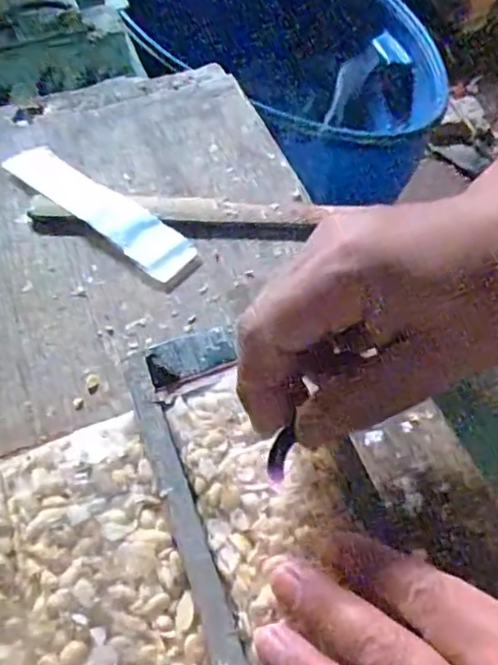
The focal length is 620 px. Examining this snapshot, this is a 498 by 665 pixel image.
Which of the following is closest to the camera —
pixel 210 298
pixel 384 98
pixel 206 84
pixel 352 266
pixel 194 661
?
pixel 352 266

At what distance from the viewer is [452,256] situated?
221 millimetres

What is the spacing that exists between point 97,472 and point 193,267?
149 mm

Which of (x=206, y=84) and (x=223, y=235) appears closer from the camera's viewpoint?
(x=223, y=235)

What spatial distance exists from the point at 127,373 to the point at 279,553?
0.111 meters

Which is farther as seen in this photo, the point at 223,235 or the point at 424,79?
the point at 424,79

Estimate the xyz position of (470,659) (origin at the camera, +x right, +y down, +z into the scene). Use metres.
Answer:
(0.067, 0.098, 0.186)

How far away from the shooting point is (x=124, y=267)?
37.7 cm

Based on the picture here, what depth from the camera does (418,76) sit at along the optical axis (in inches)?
42.54

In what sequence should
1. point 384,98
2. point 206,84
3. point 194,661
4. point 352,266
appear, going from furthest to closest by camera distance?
point 384,98 → point 206,84 → point 194,661 → point 352,266

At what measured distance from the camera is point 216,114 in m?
0.453

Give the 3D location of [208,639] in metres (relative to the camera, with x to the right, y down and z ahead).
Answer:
(-0.015, 0.116, 0.234)

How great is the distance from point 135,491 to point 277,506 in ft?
0.202

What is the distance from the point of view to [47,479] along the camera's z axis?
0.875 ft

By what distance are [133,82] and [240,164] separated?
0.132 metres

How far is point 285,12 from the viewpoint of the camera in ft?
3.402

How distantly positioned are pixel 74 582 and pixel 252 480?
82mm

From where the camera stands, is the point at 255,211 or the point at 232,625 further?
the point at 255,211

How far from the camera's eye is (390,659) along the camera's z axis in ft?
0.651

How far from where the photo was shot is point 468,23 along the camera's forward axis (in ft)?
7.156

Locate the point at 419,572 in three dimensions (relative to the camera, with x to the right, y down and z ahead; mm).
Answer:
(59, 83, 214)

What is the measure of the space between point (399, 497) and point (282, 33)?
957 mm

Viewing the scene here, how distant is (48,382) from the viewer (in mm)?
336
